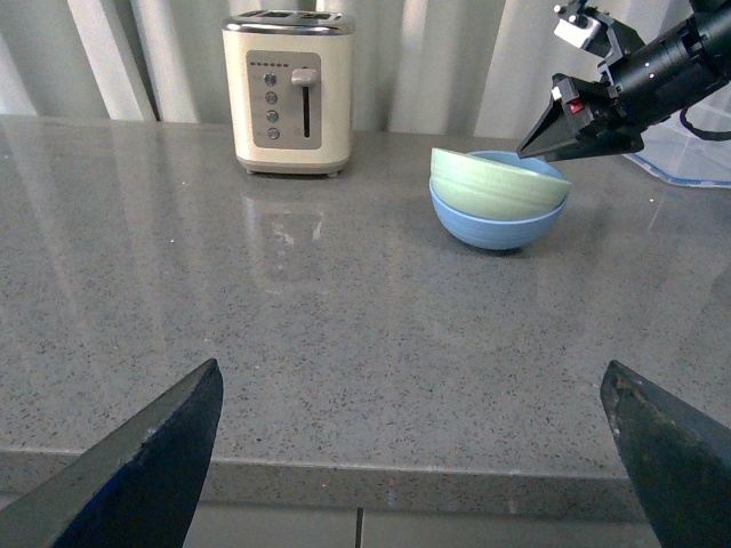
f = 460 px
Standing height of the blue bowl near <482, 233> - 1.6 in.
